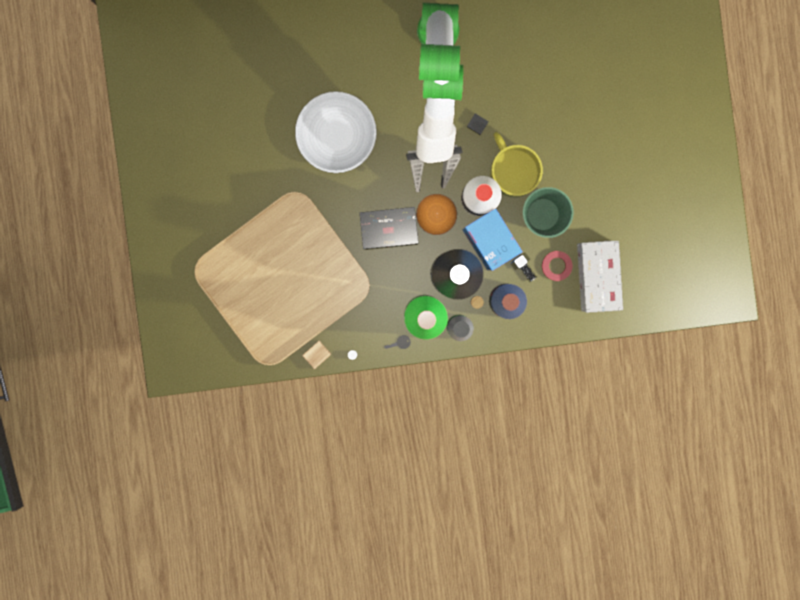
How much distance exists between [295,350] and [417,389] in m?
0.886

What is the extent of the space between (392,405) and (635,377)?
58.8 centimetres

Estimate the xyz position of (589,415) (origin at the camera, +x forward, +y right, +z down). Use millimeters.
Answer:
(3736, 456, 278)

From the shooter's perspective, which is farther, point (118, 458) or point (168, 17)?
point (118, 458)

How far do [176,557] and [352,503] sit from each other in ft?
1.457

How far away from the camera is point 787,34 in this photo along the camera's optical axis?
3717mm

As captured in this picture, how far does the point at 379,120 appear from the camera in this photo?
2910 millimetres

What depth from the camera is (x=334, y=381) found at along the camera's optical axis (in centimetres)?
373.5

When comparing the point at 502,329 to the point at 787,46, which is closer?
the point at 502,329

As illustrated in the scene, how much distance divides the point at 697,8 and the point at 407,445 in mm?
1336

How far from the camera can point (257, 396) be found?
373.6 cm

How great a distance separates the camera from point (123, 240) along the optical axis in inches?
146.80

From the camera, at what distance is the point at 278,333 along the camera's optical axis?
2.915 meters

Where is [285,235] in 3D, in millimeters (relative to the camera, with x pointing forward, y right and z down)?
(2911, -215, -121)

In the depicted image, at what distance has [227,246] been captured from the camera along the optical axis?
2912mm

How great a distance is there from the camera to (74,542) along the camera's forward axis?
147.38 inches

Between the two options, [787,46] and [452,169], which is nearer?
[452,169]
